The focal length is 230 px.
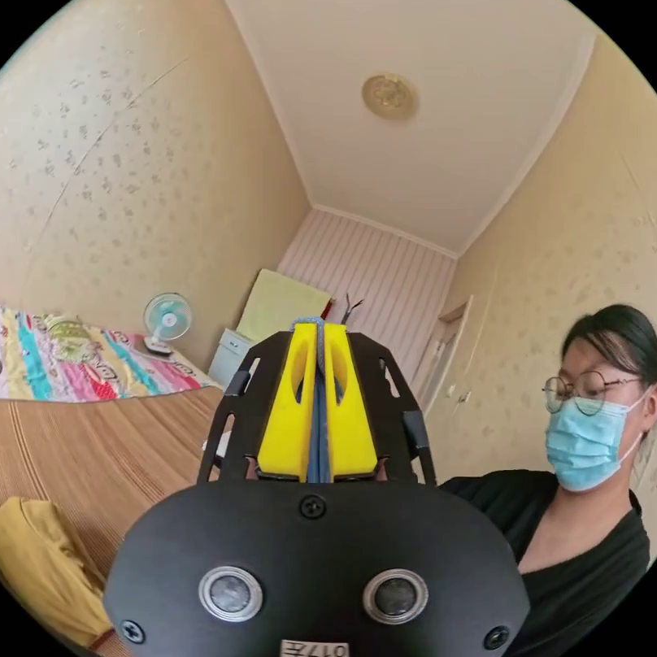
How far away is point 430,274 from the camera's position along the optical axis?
10.255 feet

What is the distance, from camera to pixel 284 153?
2397mm

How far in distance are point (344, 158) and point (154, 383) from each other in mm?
2982

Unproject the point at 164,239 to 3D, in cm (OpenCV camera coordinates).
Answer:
(-141.7, -77.3, 160.7)

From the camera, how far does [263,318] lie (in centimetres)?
295.2

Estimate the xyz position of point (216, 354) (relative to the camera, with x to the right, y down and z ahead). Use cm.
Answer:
(-146.0, 33.5, 279.4)

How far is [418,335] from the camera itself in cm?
306.4

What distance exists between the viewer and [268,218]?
2.738 m

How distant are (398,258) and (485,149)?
1925mm

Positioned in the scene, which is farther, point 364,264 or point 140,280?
point 364,264

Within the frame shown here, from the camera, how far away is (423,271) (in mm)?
3140

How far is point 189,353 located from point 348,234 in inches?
107.19

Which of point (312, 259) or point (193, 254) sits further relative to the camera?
point (312, 259)

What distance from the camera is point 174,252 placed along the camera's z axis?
175.4 centimetres

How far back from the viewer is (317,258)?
3273mm

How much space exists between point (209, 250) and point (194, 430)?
5.945ft

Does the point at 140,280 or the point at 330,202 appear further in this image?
the point at 330,202

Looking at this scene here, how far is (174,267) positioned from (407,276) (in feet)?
9.524

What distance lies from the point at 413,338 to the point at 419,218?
1653 millimetres

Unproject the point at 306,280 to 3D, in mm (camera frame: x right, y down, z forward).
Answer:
(-307, -678, 3242)

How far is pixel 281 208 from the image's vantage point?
287.3 cm
